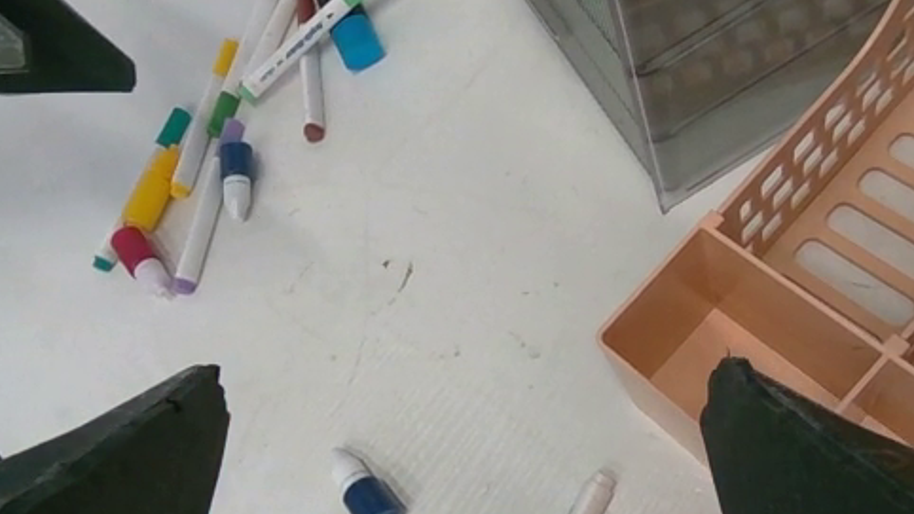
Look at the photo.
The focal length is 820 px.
(1) Suppose the lens faces north horizontally: is the peach file rack seen at (903, 266) more to the west or east of the image centre?
Solution: east
(2) Is the peach file rack seen at (903, 266) most distant from the left or right edge of the photo?
Solution: left
